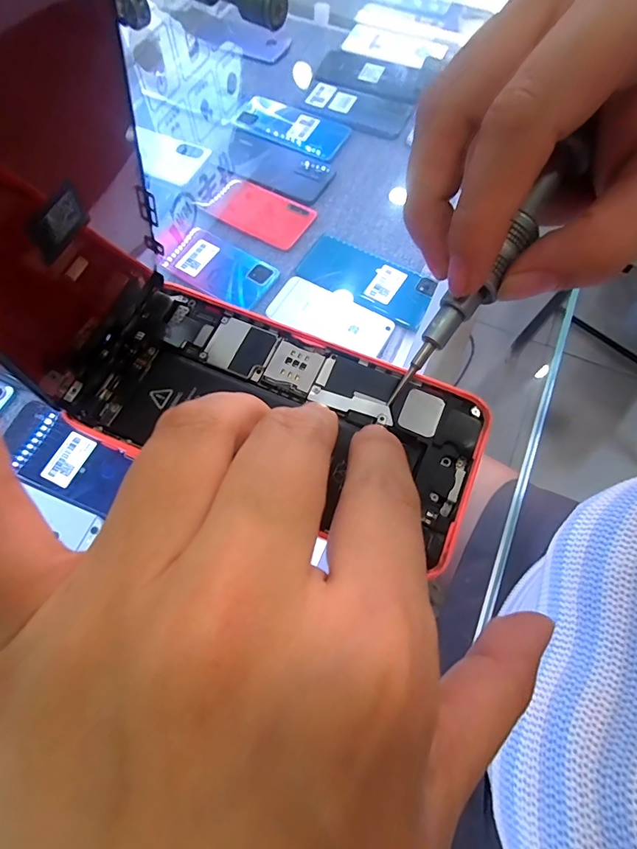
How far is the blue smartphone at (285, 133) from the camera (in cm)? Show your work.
Edge pixels: (240, 107), (341, 147)
Actual size across the view ~ 15.4 cm
Apparent size = sqrt((341 - 240)**2 + (147 - 107)**2) = 109 px
Focal length ~ 430 px
Distance from the camera = focal length * actual size / apparent size = 430 * 15.4 / 109 = 60.8 cm
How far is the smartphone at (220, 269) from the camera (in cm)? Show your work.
Edge pixels: (177, 246), (265, 293)
Actual size across the view ~ 11.8 cm
Apparent size = sqrt((265 - 177)**2 + (293 - 246)**2) = 100 px
Distance from the camera = focal length * actual size / apparent size = 430 * 11.8 / 100 = 50.7 cm
